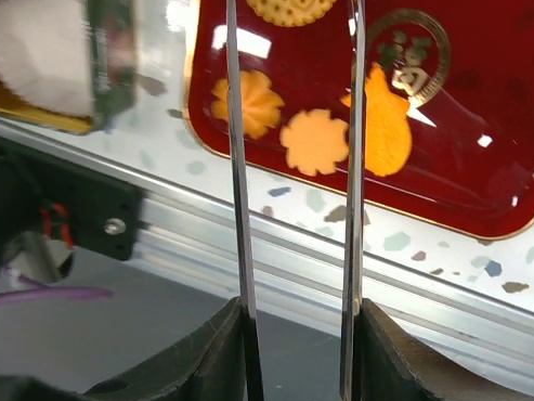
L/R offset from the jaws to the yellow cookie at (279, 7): 0.011 m to the left
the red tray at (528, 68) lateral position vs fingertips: 0.129 m to the right
